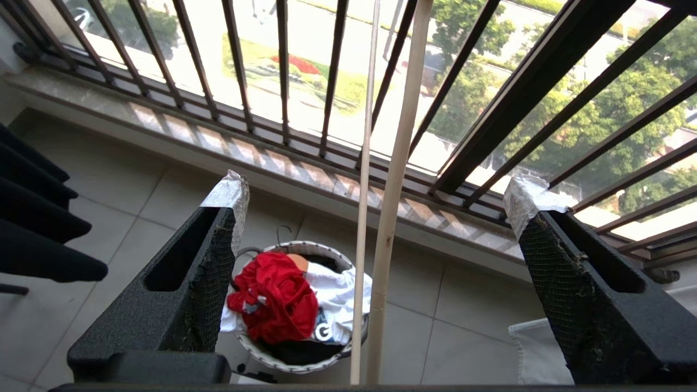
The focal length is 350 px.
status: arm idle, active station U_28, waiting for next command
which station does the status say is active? U_28
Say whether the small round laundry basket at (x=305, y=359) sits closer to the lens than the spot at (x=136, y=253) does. yes
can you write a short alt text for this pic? a robot gripper over a basket of clothes on a tiled balcony with dark railings.
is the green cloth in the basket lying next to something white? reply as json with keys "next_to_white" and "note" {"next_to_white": true, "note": "the cloth next to the white one is red, not green"}
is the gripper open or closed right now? it's open
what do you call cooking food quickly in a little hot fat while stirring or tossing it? sautéing
